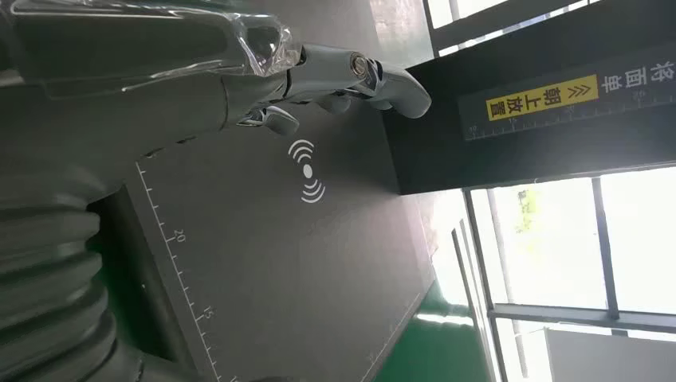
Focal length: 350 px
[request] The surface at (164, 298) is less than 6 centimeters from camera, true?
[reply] Nope
